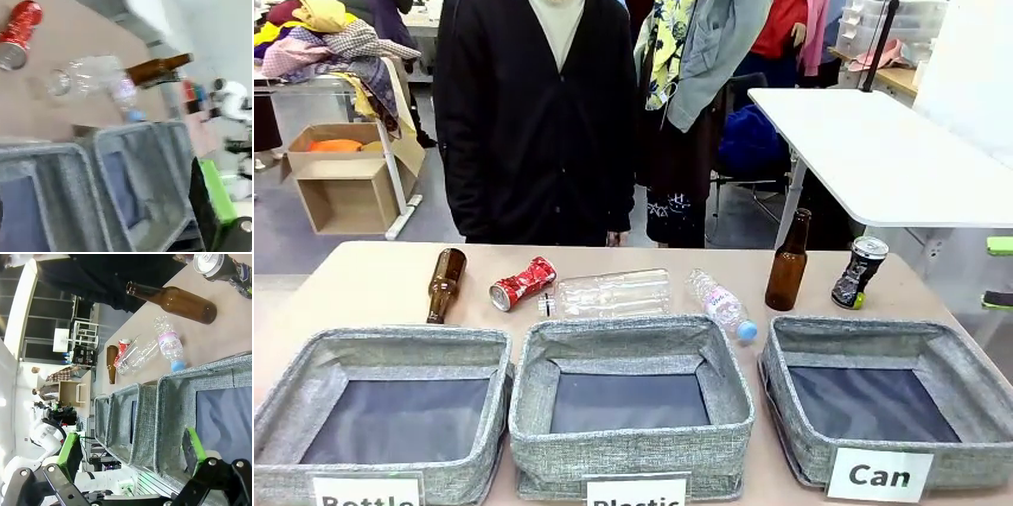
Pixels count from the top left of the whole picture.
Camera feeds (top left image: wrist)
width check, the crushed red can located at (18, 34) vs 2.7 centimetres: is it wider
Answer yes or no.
Yes
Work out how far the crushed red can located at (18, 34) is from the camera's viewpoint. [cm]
49.4
